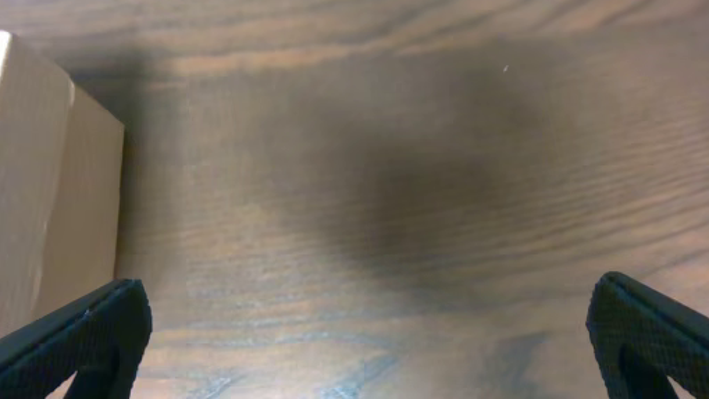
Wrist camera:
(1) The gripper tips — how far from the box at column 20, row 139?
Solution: 0.180m
